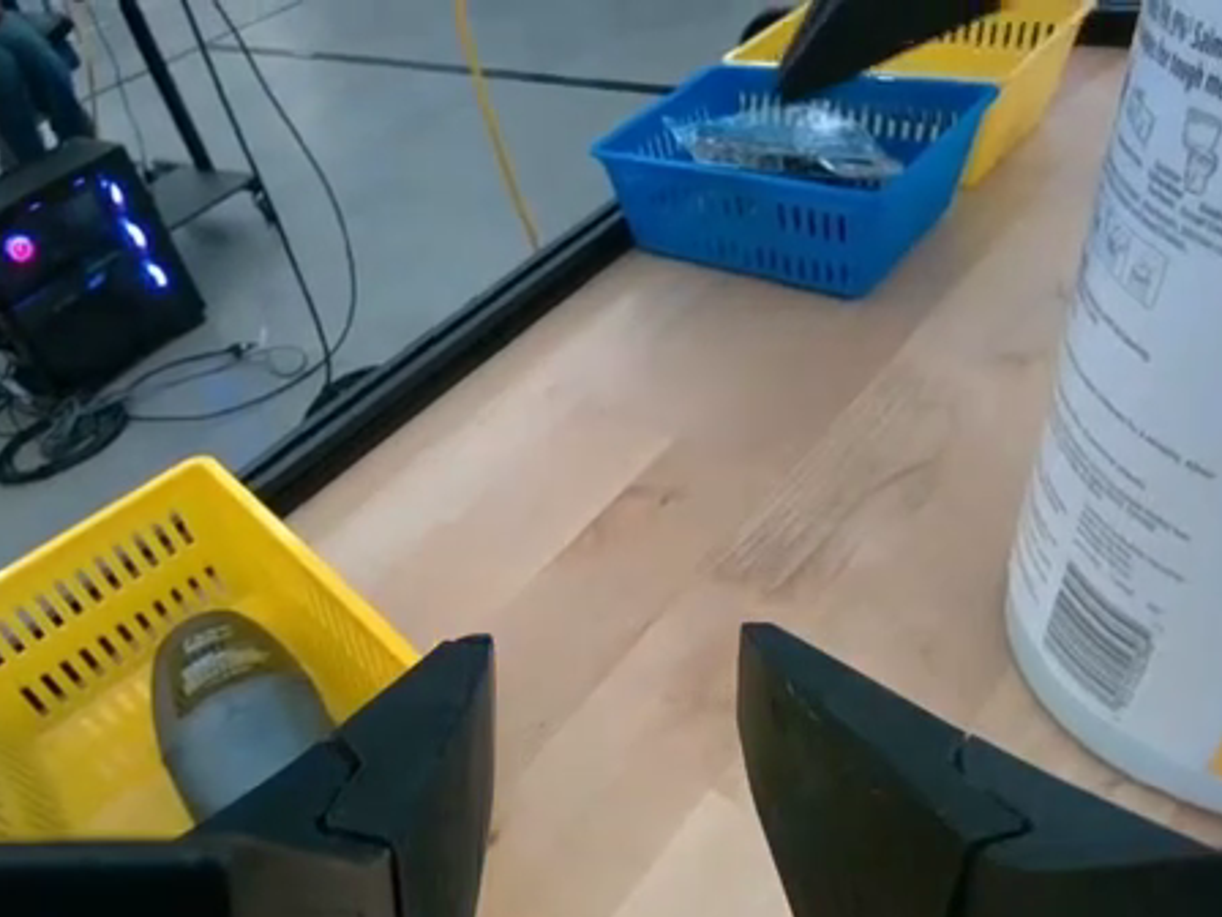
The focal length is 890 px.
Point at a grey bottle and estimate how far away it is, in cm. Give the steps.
Pixel: (235, 716)
Edge pixels: (160, 744), (291, 656)
Apparent size = √((291 - 160)² + (744 - 656)²) = 158 px
True size ≈ 4.3 cm
Distance = focal length · true size / apparent size = 890 · 4.3 / 158 = 24.2 cm
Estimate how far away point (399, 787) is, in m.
0.07
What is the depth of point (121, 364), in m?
2.34
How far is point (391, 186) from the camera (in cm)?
284.7
